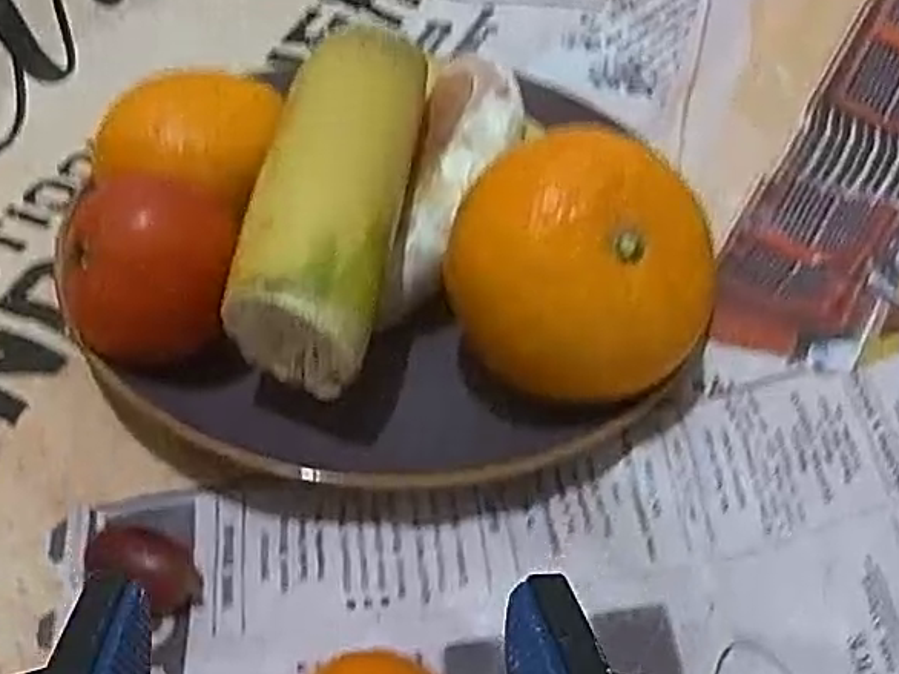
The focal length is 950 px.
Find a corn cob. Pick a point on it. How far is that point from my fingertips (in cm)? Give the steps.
Where the fingertips would meet: pixel (328, 632), depth ~ 12.9 cm
Corn cob: pixel (318, 231), depth ~ 21.8 cm
Ahead = object depth - fingertip depth = 21.8 - 12.9 = 8.9 cm
Right of the fingertips ~ -0.2 cm
Down from the fingertips ~ -6.9 cm
Straight-line distance = sqrt(ahead**2 + right**2 + down**2) = sqrt(8.9**2 + (-0.2)**2 + (-6.9)**2) = 11.3 cm
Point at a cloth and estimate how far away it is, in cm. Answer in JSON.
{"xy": [812, 2], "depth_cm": 34.6}
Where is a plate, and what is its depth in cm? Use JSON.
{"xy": [421, 416], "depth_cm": 24.2}
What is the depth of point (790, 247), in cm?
27.5
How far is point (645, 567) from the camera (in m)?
0.215
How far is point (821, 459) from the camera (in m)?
0.225
